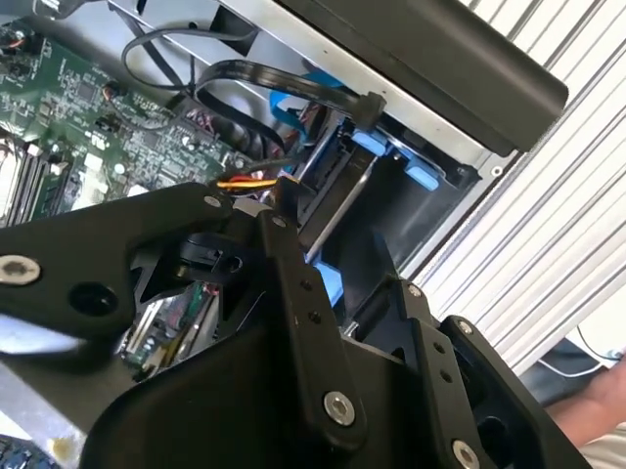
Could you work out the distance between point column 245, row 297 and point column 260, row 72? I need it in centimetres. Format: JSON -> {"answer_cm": 8.5}
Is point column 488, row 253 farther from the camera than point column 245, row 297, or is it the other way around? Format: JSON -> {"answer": "point column 488, row 253"}
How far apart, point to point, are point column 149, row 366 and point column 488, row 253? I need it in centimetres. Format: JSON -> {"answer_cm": 37.2}
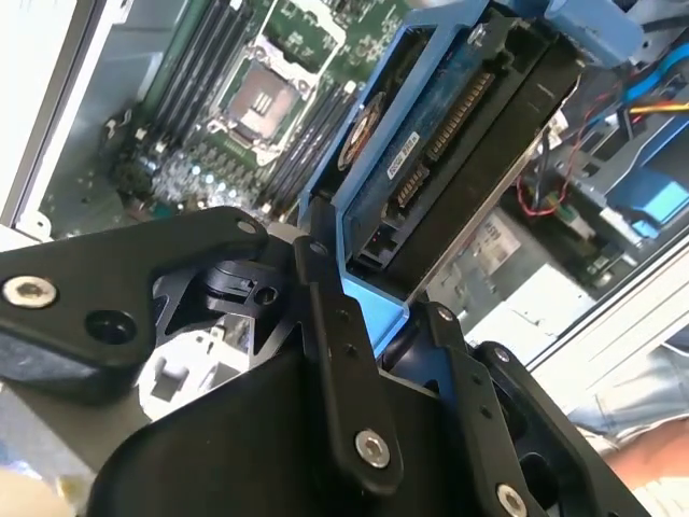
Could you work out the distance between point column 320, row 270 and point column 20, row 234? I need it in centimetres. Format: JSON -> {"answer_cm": 30.2}
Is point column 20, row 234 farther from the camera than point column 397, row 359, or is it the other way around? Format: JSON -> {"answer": "point column 20, row 234"}
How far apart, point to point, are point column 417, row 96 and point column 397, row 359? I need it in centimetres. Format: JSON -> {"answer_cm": 8.3}
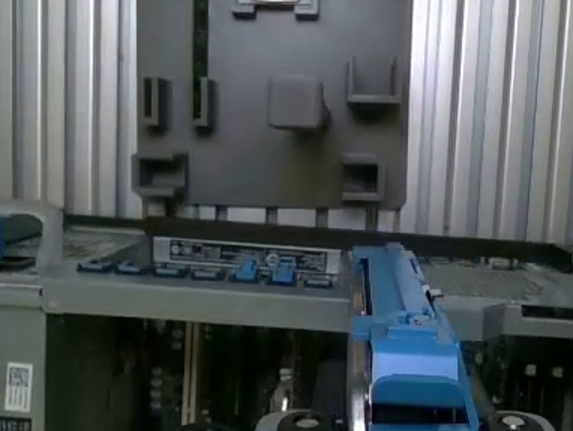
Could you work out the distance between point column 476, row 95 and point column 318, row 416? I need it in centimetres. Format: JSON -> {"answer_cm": 38.0}
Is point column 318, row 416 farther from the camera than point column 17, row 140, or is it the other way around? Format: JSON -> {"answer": "point column 17, row 140"}
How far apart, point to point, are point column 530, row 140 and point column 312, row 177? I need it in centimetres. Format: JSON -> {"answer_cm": 17.3}
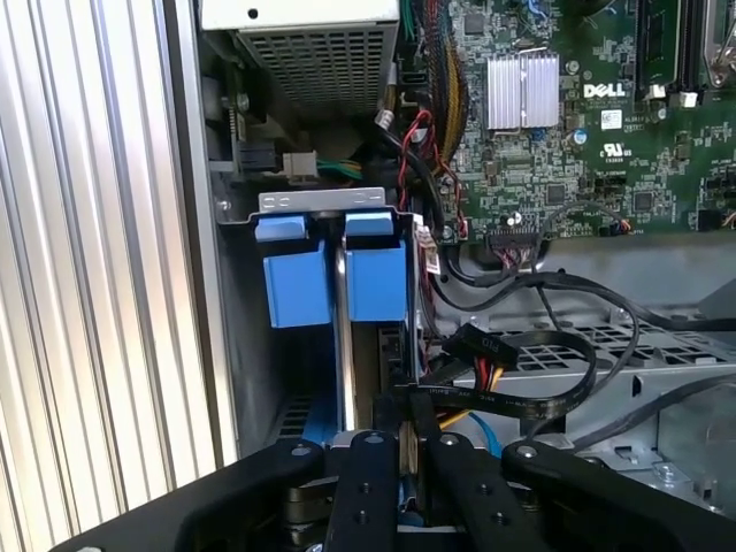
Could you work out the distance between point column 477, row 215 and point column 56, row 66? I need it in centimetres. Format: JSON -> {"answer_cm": 29.8}
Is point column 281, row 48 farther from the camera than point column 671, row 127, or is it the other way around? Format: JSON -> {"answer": "point column 671, row 127"}
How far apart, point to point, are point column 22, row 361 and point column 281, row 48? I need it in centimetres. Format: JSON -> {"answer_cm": 32.1}
